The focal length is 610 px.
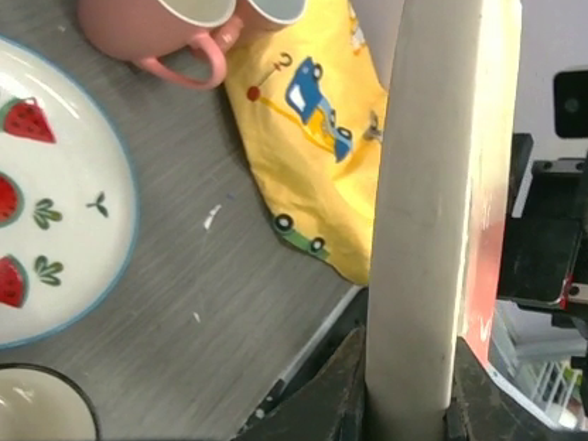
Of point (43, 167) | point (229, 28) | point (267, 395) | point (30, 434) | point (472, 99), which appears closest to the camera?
point (472, 99)

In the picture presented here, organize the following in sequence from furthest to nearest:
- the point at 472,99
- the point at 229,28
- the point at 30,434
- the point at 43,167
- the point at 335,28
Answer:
the point at 335,28 > the point at 229,28 > the point at 43,167 > the point at 30,434 > the point at 472,99

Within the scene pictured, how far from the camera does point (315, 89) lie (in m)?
0.614

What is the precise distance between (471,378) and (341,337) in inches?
21.07

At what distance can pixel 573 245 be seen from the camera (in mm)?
295

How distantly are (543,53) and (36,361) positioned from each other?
54.6 cm

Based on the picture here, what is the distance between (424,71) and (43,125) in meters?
0.423

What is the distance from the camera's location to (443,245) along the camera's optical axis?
0.319 feet

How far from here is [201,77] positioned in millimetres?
539

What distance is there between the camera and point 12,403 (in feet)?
1.172

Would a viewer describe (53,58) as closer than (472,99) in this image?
No

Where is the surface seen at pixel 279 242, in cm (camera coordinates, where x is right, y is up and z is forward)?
(-1.2, -2.2, 60.1)

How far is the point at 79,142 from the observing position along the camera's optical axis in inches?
19.18

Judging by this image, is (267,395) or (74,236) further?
(267,395)

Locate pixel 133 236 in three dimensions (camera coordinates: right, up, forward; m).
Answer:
(-0.116, -0.013, 0.488)

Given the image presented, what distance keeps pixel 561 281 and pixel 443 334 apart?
219mm

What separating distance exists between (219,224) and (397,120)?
0.466 meters

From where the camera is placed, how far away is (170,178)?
0.538 m

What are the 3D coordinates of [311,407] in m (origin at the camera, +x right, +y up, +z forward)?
(0.003, -0.028, 0.092)

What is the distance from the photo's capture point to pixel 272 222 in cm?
60.2

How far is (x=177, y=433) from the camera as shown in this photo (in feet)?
1.599

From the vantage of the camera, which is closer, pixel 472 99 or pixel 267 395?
pixel 472 99

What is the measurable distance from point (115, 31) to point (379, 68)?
13.66 inches
